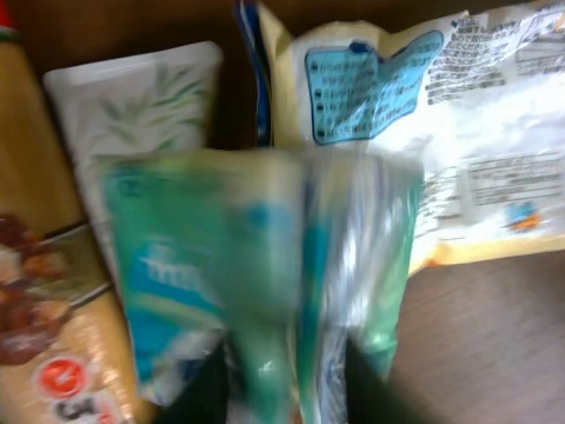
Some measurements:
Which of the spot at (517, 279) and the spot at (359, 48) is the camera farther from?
The spot at (517, 279)
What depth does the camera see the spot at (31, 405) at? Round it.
6 inches
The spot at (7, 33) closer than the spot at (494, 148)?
Yes
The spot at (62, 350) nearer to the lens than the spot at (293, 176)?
No
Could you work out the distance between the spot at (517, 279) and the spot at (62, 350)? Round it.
10 inches
